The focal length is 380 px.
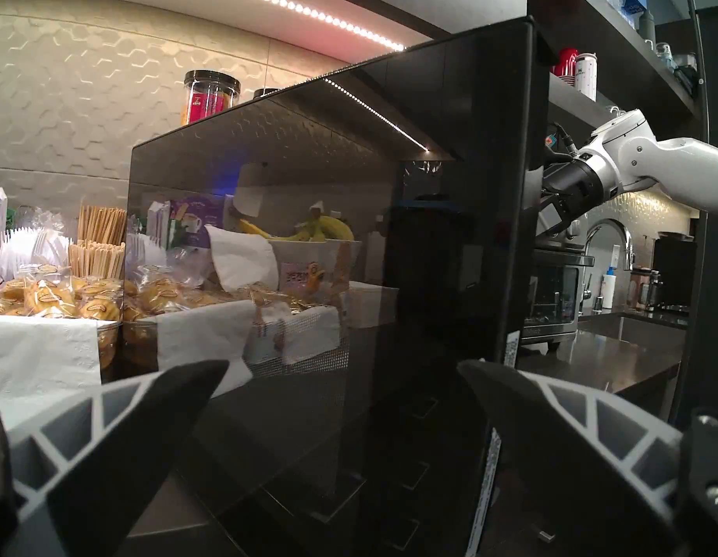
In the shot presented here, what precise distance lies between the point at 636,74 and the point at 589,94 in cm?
51.6

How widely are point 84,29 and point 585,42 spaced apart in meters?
1.45

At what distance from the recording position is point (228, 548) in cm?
28.7

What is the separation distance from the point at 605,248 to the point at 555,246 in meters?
1.15

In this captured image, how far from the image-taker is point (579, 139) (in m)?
1.14

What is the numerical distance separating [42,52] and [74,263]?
1.440 feet

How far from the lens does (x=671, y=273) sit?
5.565 feet

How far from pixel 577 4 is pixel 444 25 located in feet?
2.23

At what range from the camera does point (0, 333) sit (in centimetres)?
32.5

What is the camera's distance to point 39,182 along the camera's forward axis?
62.1 centimetres

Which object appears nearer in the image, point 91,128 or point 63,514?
point 63,514

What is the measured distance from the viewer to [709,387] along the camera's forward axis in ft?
2.64

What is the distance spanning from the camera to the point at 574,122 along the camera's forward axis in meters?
1.00

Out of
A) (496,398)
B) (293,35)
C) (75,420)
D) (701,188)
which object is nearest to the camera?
(75,420)

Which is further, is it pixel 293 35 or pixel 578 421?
pixel 293 35

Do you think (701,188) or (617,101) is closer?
(701,188)

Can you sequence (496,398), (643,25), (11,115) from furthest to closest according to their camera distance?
(643,25), (11,115), (496,398)

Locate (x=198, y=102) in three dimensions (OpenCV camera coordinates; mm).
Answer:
(-266, -293, 593)

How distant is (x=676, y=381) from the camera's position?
87.8 centimetres

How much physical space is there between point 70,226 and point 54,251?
183 mm

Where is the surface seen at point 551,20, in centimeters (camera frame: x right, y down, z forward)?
(60.8, -80.1, 105.8)

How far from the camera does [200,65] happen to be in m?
0.74

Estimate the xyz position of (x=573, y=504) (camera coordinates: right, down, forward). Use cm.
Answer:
(4.2, 4.4, 6.8)
